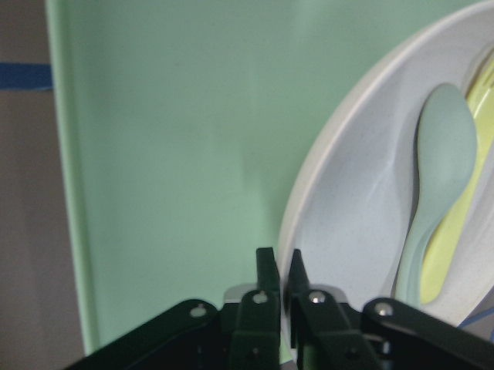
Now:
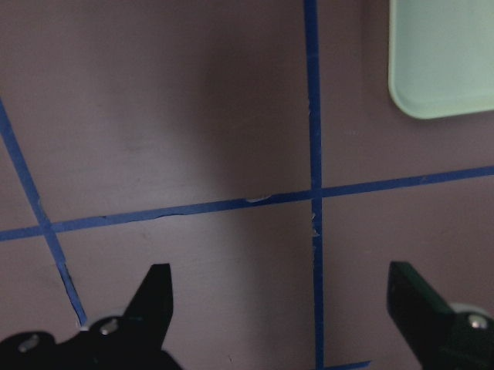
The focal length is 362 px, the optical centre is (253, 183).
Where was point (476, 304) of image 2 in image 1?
out of view
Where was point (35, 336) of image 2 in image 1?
on the gripper
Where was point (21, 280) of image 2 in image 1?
out of view
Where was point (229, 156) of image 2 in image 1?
out of view
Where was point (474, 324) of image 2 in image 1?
on the gripper
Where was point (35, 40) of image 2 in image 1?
out of view
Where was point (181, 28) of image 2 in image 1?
out of view
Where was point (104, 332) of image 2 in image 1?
on the gripper
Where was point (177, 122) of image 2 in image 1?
out of view
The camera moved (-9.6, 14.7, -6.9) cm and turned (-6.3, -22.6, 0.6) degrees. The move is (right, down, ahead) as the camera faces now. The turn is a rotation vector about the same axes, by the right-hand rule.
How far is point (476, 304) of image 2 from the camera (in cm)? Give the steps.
In image 1: out of view, so can't triangulate
Estimated depth ≈ 40.6 cm
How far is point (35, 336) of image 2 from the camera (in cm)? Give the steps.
In image 1: it moves with the camera, so can't triangulate
Estimated depth ≈ 9.5 cm
